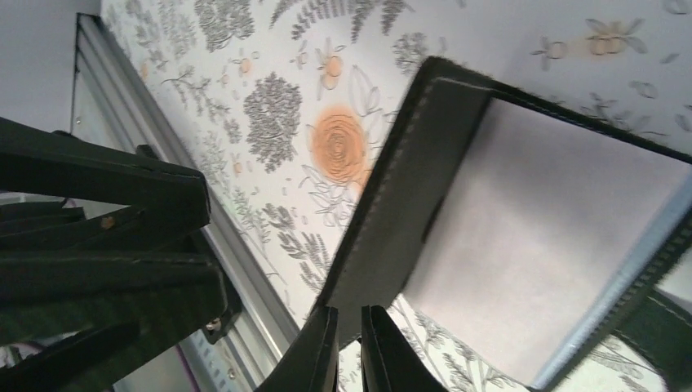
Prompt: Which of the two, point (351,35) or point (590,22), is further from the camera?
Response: Between point (351,35) and point (590,22), the greater distance from the camera belongs to point (351,35).

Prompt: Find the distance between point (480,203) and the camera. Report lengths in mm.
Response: In this image, the depth of point (480,203) is roughly 149 millimetres.

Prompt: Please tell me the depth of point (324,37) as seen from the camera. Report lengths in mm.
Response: Relative to the camera, point (324,37) sits at a depth of 188 millimetres.

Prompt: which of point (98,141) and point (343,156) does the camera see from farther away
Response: Of point (98,141) and point (343,156), the one with the larger depth is point (98,141).

